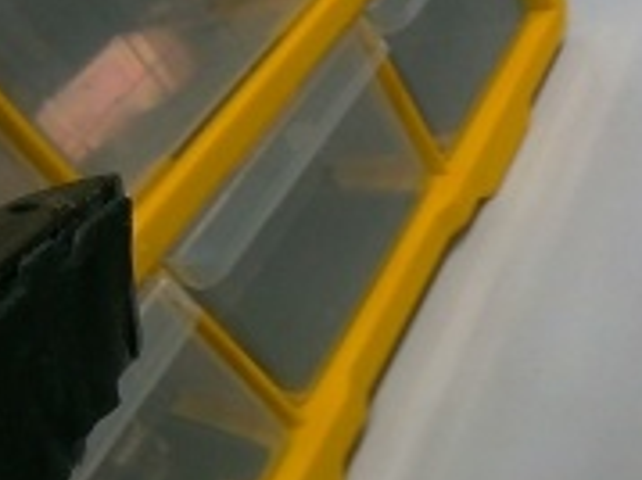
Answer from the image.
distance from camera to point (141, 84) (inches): 8.7
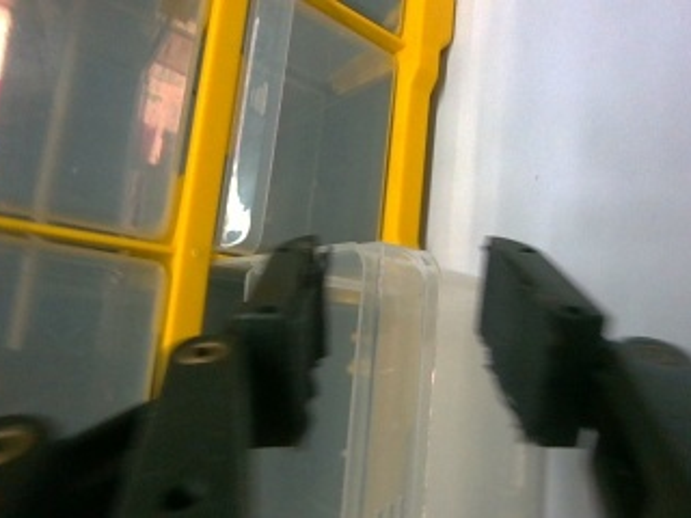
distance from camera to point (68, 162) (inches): 5.8
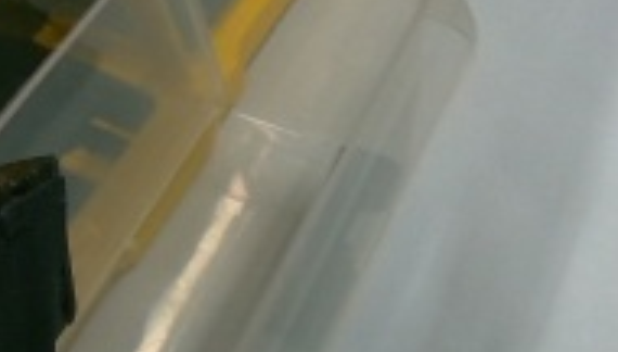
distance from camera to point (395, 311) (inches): 8.7
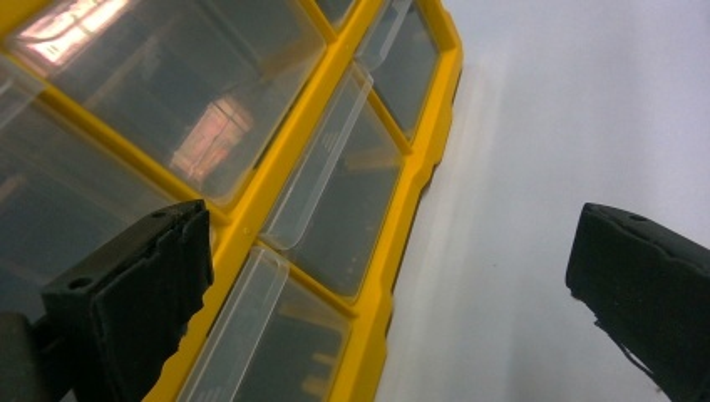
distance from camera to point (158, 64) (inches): 5.0
